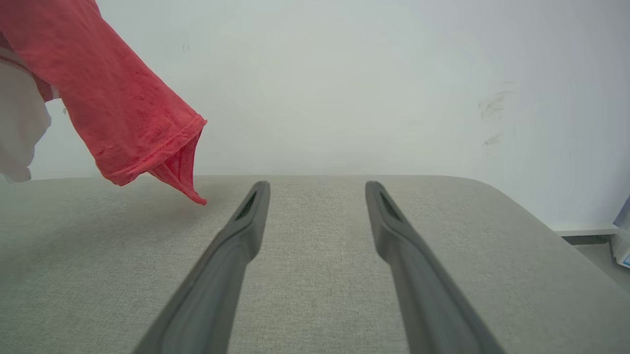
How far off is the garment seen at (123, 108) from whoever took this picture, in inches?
about 9.9 inches
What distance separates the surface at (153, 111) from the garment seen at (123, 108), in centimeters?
about 3.1 centimeters
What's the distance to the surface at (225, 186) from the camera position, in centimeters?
about 44.5 centimeters
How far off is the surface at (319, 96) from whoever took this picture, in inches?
about 22.9 inches
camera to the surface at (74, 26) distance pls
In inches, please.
about 7.9 inches
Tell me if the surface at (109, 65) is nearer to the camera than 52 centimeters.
yes
